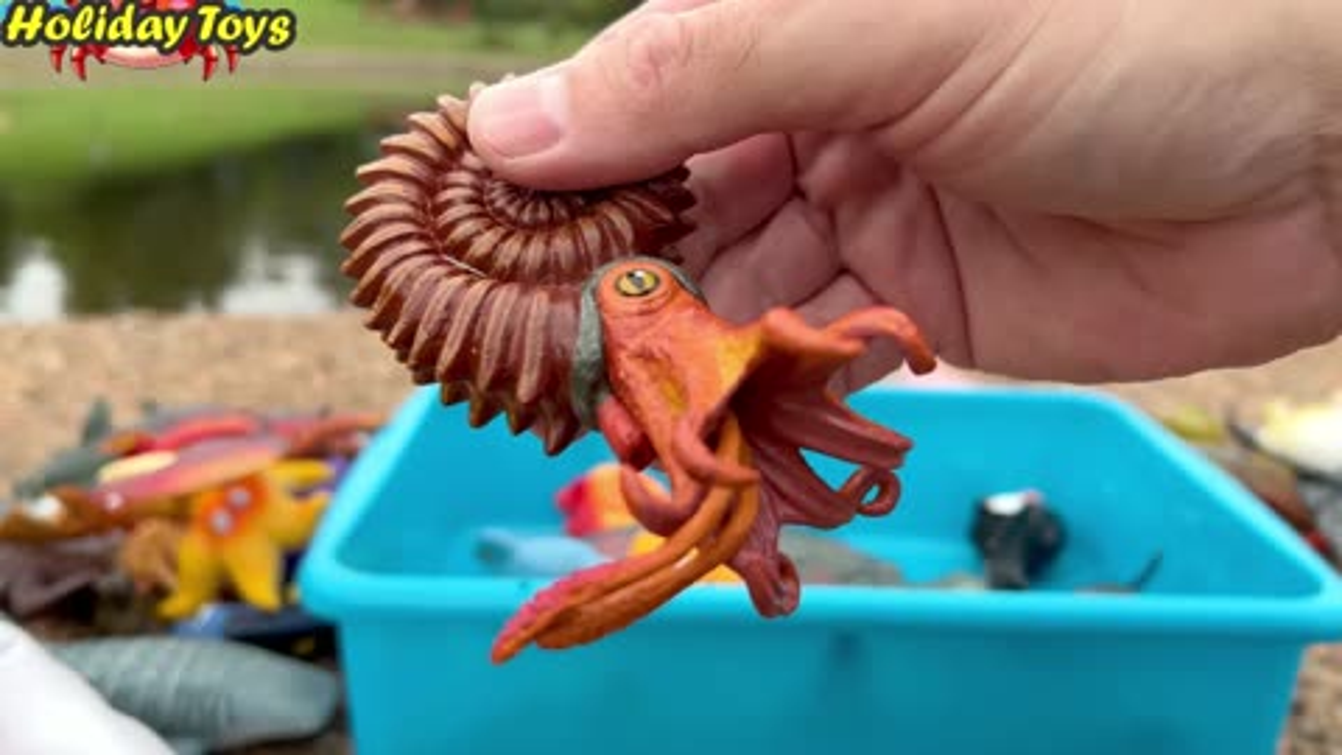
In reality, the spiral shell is 4.2 cm wide.
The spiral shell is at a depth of 31.9 cm.
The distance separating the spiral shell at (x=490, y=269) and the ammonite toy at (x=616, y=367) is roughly 3.4 cm.
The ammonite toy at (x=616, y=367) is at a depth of 29.9 cm.
